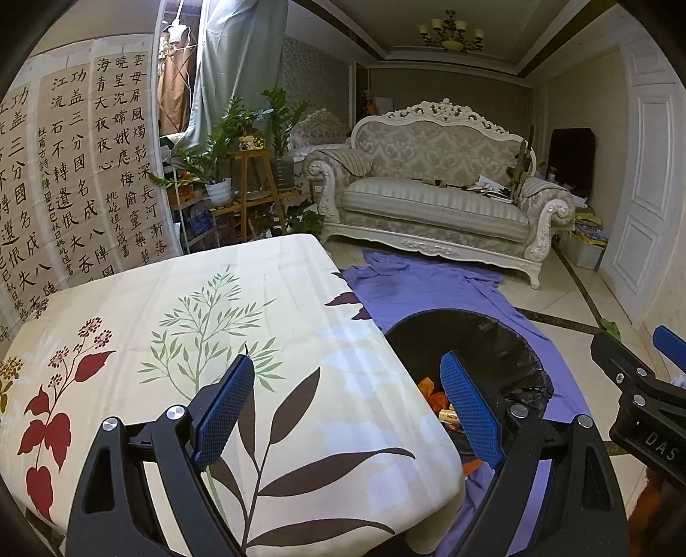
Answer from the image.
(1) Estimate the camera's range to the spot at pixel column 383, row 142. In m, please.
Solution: 2.005 m.
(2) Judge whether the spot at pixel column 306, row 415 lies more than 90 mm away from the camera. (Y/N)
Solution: Y.
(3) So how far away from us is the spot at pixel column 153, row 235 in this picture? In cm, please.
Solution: 99.1 cm.
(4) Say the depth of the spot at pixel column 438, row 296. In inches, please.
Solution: 55.3 in.
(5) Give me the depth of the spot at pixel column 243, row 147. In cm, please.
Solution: 122.9 cm.
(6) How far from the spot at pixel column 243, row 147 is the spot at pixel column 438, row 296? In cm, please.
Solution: 137.7 cm.
